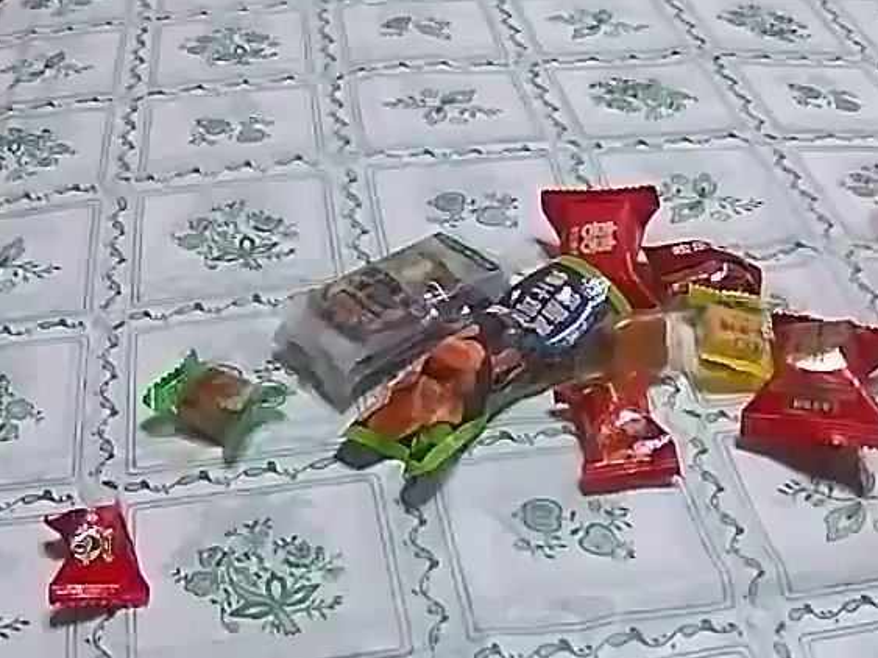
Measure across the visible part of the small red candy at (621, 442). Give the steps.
Actual span ≈ 3.9 cm
Opposite edges: (603, 379), (634, 488)
Span in the image = sqrt((634 - 603)^2 + (488 - 379)^2) = 113 px
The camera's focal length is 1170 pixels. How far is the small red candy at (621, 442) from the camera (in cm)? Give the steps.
Depth = focal length * actual span / span in the image = 1170 * 3.9 / 113 = 40.4 cm
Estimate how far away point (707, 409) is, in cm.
41.8
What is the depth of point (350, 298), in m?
0.408
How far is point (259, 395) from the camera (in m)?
0.391
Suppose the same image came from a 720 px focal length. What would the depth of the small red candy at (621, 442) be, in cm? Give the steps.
Depth = focal length * actual span / span in the image = 720 * 3.9 / 113 = 24.8 cm
